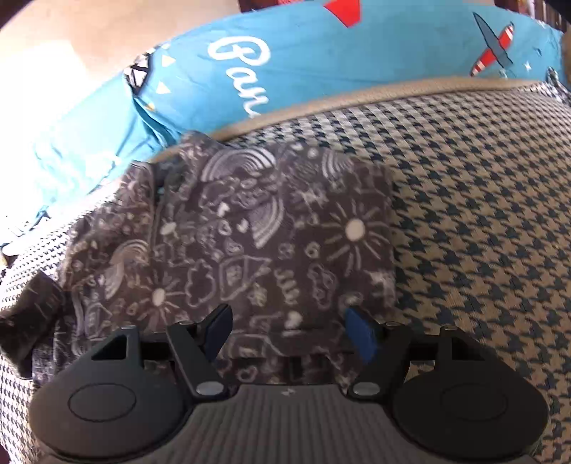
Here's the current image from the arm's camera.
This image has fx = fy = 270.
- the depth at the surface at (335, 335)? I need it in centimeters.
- 15.0 centimeters
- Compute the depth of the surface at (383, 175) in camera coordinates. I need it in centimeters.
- 20.9 centimeters
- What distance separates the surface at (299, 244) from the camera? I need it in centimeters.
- 20.2 centimeters
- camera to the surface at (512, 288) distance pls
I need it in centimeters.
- 15.0 centimeters
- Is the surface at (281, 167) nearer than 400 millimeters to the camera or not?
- yes
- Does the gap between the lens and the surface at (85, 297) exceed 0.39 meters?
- no
